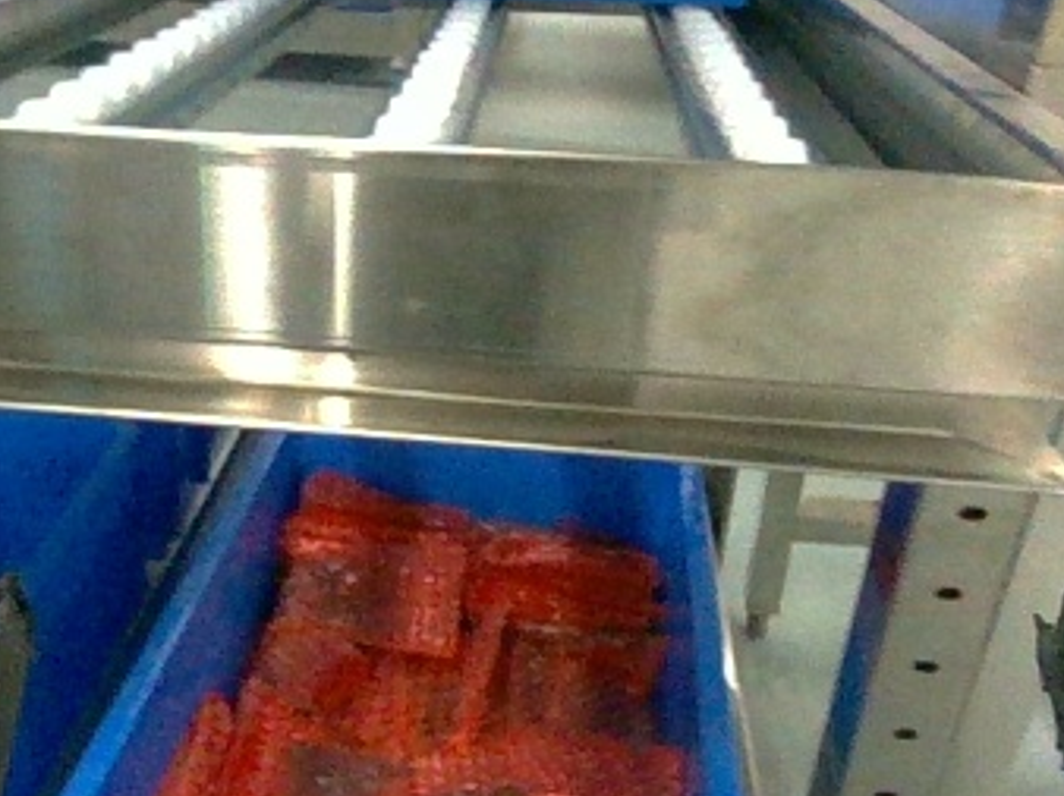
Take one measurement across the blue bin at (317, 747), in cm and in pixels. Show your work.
Actual span ≈ 35.4 cm
Opposite edges: (89, 747), (735, 747)
Apparent span = 735 - 89 = 646 px
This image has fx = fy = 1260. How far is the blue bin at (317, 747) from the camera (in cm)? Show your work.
Depth = focal length * actual span / apparent span = 1260 * 35.4 / 646 = 69.0 cm
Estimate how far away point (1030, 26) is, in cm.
47.0
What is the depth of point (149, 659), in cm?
75.4
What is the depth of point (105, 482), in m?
0.97
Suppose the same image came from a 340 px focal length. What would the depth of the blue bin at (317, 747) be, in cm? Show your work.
Depth = focal length * actual span / apparent span = 340 * 35.4 / 646 = 18.6 cm
